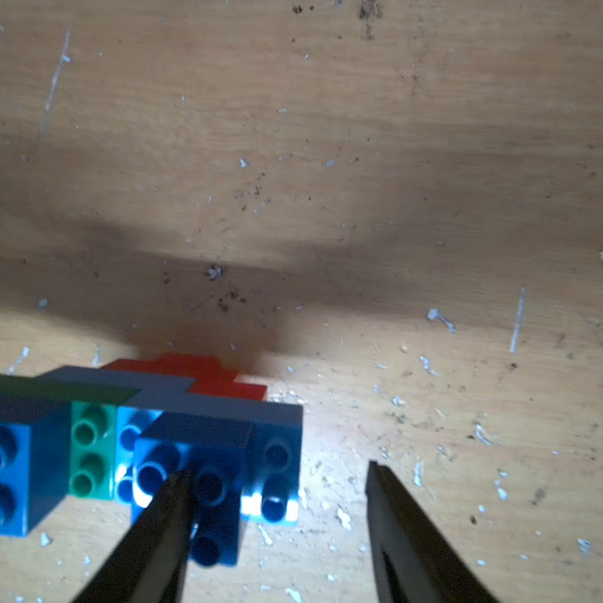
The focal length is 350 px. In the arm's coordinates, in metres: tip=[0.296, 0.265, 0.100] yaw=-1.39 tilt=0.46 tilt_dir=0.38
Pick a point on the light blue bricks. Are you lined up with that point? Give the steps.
Light blue bricks: at (273, 454)
Going straight down, the gripper lands at: (274, 472)
Error right in the picture: about 0.000 m
Error up in the picture: about 0.004 m
Picture right, in the arm's axes = (cos(yaw), sin(yaw)) = (cos(-1.39), sin(-1.39)) = (0.180, -0.984)
Picture up, in the arm's axes = (-sin(yaw), cos(yaw)) = (0.984, 0.180)
Move = error right * picture right + error up * picture up = 0.000 * (0.180, -0.984) + 0.004 * (0.984, 0.180) = (0.004, 0.001) m
Goal = tip + move = (0.296, 0.265) + (0.004, 0.001) = (0.300, 0.266) m
Distance to move = sqrt(0.004^2 + 0.001^2) = 0.004 m
Lined up (within 0.02 m)? 0.004 < 0.02, so yes
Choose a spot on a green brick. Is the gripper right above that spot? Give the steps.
Green brick: at (91, 450)
Going straight down, the gripper lands at: (274, 472)
Error right in the picture: about -0.060 m
Error up in the picture: about 0.002 m
Picture right, in the arm's axes = (cos(yaw), sin(yaw)) = (cos(-1.39), sin(-1.39)) = (0.180, -0.984)
Picture up, in the arm's axes = (-sin(yaw), cos(yaw)) = (0.984, 0.180)
Move = error right * picture right + error up * picture up = -0.060 * (0.180, -0.984) + 0.002 * (0.984, 0.180) = (-0.009, 0.059) m
Goal = tip + move = (0.296, 0.265) + (-0.009, 0.059) = (0.287, 0.324) m
Distance to move = sqrt((-0.009)^2 + 0.059^2) = 0.060 m
Lined up (within 0.02 m)? 0.060 >= 0.02, so no
